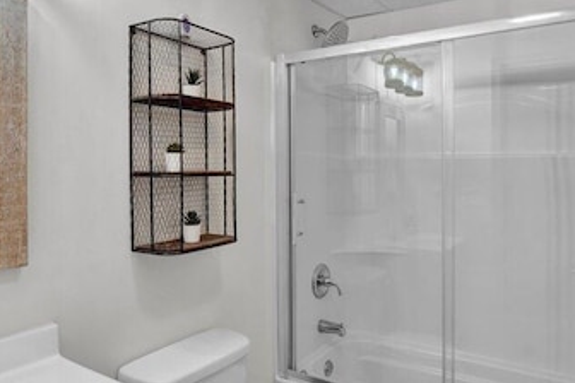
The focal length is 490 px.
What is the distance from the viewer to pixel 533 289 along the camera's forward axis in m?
2.13

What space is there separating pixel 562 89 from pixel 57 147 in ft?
6.19

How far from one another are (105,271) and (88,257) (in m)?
0.08

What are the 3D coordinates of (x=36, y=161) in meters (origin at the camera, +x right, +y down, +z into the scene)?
(-0.69, -0.08, 1.34)

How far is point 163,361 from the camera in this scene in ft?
5.29

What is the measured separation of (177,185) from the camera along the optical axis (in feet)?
5.83

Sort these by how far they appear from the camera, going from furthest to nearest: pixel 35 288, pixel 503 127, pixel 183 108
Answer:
pixel 503 127, pixel 183 108, pixel 35 288

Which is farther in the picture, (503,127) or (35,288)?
(503,127)

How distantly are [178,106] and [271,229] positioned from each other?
33.4 inches

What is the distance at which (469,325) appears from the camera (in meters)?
2.26

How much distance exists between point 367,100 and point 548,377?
4.64ft

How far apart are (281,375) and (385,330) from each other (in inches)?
21.3

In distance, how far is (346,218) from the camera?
2.41 m

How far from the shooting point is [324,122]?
233 centimetres

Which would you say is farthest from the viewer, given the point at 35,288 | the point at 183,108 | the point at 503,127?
the point at 503,127

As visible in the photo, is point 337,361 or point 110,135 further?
point 337,361

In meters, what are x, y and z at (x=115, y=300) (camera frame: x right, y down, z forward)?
(-0.54, 0.34, 1.58)

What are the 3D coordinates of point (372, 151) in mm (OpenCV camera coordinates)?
(398, -193, 2306)

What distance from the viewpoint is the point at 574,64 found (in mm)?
1917

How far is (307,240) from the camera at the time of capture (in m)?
2.34

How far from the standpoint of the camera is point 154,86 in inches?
65.0

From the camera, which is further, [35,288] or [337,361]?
[337,361]

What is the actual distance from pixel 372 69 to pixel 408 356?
1.35 meters
